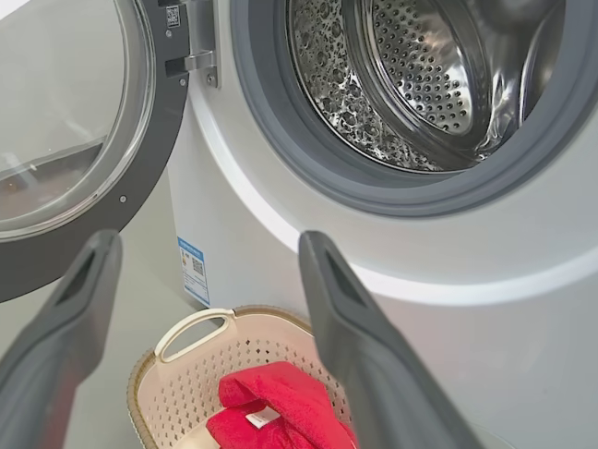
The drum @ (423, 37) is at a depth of 28.3 in.
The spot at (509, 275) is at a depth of 16.2 in.
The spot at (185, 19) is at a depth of 18.7 in.
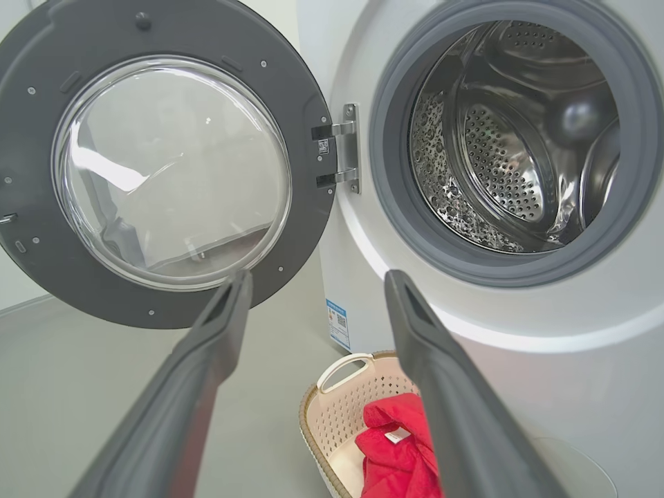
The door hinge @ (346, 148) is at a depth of 21.1 in.
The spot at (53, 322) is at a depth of 37.6 in.
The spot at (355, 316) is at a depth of 26.4 in.
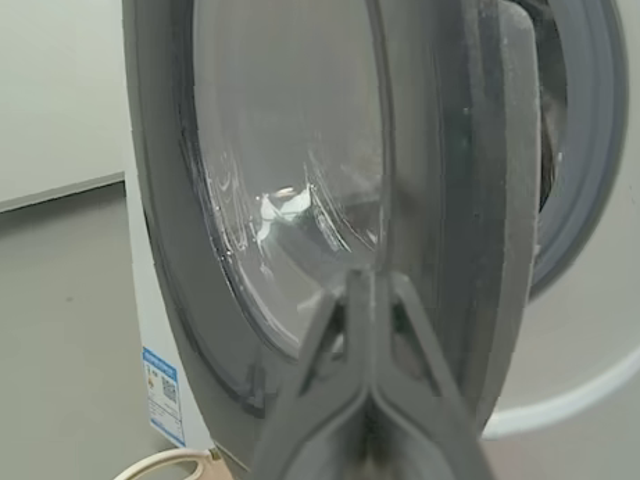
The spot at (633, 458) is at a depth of 15.1 in.
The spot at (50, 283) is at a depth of 47.0 in.
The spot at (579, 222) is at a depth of 15.6 in.
